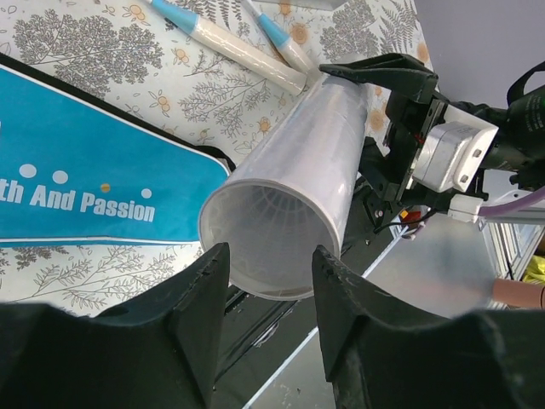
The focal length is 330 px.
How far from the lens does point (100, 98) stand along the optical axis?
1.085 feet

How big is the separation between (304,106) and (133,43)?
0.761 feet

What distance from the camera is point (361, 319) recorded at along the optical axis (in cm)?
7.0

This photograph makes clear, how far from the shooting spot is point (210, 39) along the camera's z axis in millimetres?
379

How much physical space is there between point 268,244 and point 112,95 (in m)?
0.263

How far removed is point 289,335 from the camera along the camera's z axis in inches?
18.56

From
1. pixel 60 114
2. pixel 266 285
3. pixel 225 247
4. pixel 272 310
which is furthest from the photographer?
pixel 272 310

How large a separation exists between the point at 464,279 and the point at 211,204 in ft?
2.657

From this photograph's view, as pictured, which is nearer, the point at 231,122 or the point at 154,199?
the point at 154,199

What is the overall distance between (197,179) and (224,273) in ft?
0.821

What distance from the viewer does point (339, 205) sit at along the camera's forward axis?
5.98 inches

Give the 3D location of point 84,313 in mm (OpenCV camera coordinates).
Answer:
(-187, 104, 325)

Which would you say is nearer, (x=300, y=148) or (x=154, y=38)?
(x=300, y=148)

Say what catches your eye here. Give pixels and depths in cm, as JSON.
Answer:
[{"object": "tube", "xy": [298, 162], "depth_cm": 15.3}]

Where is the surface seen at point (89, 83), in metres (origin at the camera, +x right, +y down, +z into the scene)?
(-0.181, -0.123, 0.324)

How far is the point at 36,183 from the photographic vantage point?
28.7 cm

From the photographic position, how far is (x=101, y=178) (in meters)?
0.316

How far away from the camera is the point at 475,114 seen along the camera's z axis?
0.276 m
